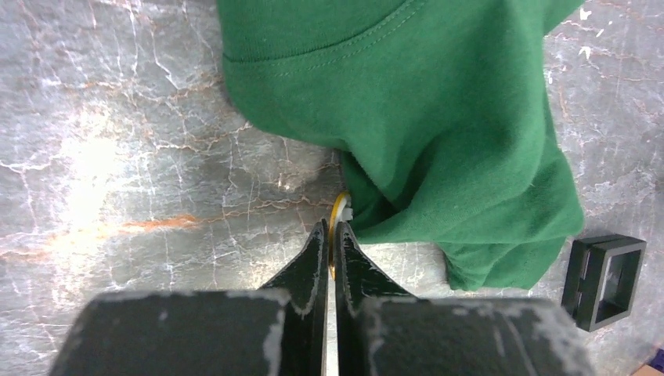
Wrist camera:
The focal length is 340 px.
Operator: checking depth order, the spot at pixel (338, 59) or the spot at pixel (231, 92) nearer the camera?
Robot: spot at pixel (338, 59)
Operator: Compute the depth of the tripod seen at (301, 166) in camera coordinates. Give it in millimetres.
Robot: Not visible.
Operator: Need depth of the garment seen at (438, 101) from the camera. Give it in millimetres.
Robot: 123
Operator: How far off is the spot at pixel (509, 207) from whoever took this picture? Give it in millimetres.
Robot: 166
